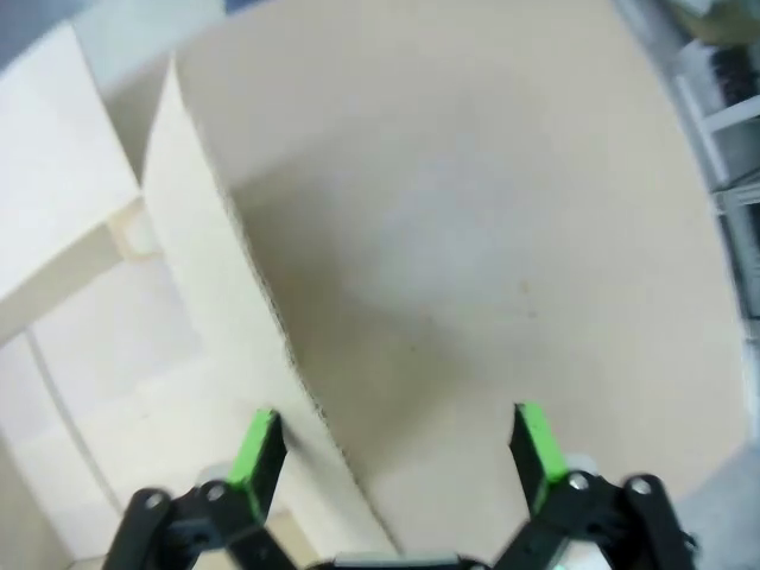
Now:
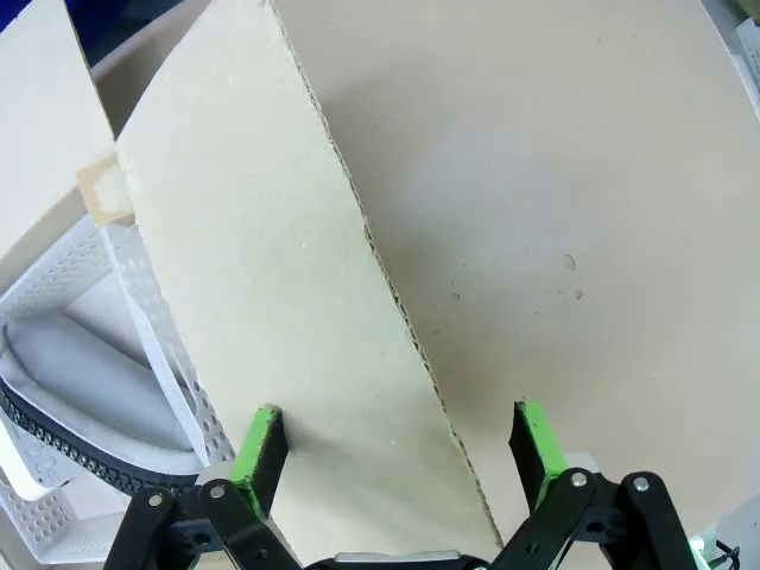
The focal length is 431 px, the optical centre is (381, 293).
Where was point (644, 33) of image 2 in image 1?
[592, 84]
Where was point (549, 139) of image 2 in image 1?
[507, 182]
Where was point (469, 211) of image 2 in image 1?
[439, 246]
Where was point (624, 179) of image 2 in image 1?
[570, 215]
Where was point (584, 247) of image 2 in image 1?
[537, 274]
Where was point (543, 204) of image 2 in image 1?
[501, 239]
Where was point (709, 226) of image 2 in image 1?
[645, 251]
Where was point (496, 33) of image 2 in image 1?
[463, 88]
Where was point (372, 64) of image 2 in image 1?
[354, 115]
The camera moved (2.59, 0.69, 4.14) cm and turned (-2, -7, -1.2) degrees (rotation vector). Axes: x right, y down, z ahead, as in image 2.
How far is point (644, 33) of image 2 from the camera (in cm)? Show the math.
Same point in image 1: (592, 84)
Lens distortion: too large to triangulate
Depth by eye ≈ 23.1 cm
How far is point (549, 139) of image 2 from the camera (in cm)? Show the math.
Same point in image 1: (507, 182)
Lens distortion: too large to triangulate
Depth by eye ≈ 25.0 cm
